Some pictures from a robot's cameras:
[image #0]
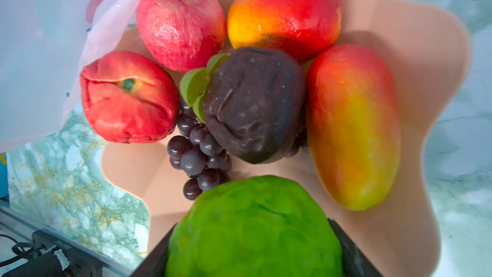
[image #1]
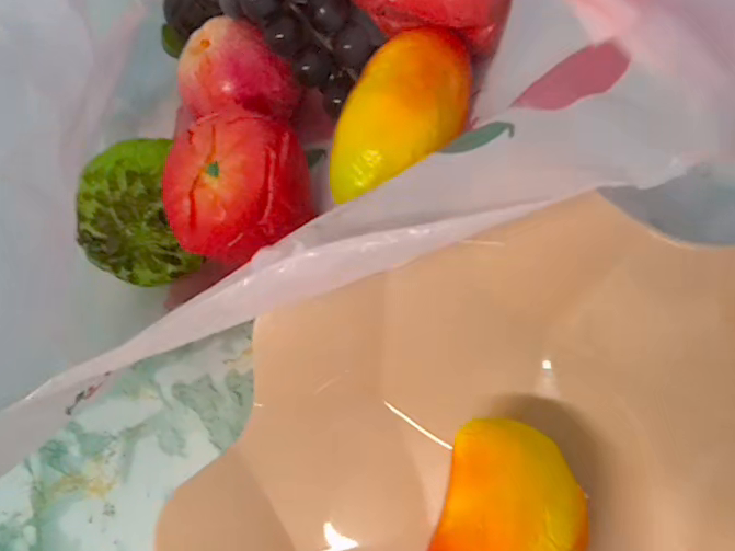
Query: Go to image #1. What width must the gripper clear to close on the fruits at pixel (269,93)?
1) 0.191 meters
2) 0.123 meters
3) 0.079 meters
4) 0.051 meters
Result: 4) 0.051 meters
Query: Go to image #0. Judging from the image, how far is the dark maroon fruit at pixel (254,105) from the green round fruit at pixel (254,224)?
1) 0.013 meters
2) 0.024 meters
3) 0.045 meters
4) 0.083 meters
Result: 3) 0.045 meters
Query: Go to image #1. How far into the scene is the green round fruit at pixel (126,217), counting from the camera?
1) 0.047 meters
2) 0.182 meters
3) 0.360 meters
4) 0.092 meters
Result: 3) 0.360 meters
